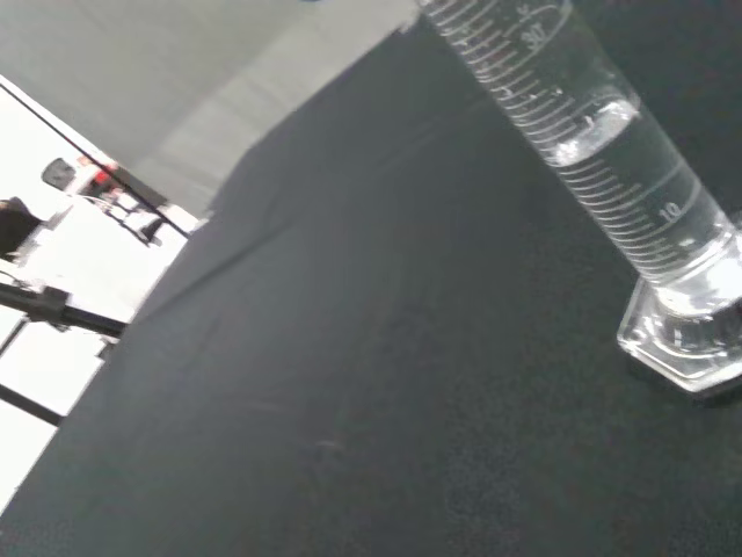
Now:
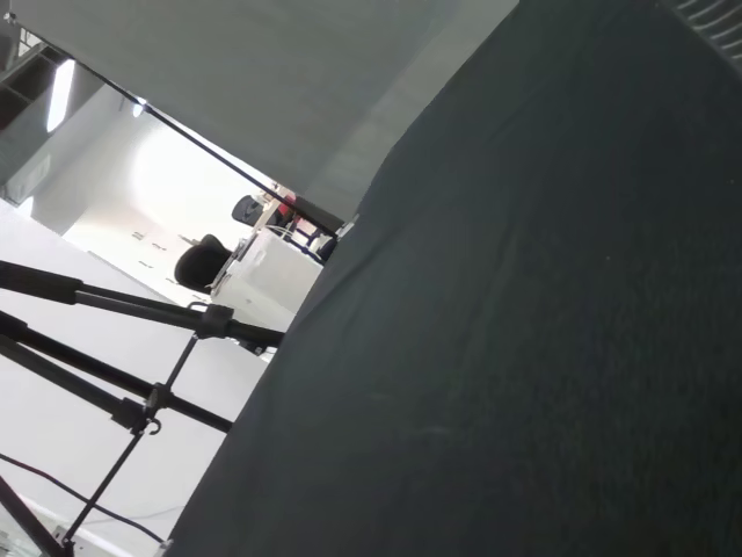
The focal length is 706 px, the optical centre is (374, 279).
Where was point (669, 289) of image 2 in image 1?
[544, 346]
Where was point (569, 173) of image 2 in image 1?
[450, 223]
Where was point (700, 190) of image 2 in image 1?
[568, 267]
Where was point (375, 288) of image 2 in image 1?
[242, 294]
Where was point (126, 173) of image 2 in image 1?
out of view
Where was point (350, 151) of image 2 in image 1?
[189, 131]
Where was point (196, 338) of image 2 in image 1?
[27, 320]
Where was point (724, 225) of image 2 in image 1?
[588, 301]
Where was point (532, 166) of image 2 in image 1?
[413, 207]
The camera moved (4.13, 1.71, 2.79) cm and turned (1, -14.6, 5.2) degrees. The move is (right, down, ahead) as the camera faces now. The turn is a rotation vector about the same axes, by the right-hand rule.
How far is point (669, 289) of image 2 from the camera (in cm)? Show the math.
Same point in image 1: (544, 346)
Lens distortion: small
With the camera's turn undone = (544, 346) rotated by (-1, 14.6, -5.2) degrees = (759, 340)
Disparity in x = 759 − 669 = 90 px
Pixels from centre = 759 − 374 = 385 px
Depth = (focal length × move right − pixels from centre × move ahead) / disparity = (706 × 4.13 − 385 × 2.79) / 90 = (2915.78 − 1074.15) / 90 = 1841.63 / 90 = 20.5 cm
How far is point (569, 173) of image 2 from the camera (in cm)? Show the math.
Same point in image 1: (450, 223)
Lens distortion: small
With the camera's turn undone = (450, 223) rotated by (-1, 14.6, -5.2) degrees = (636, 217)
Disparity in x = 636 − 569 = 67 px
Pixels from centre = 636 − 374 = 262 px
Depth = (focal length × move right − pixels from centre × move ahead) / disparity = (706 × 4.13 − 262 × 2.79) / 67 = (2915.78 − 730.98) / 67 = 2184.8 / 67 = 32.6 cm
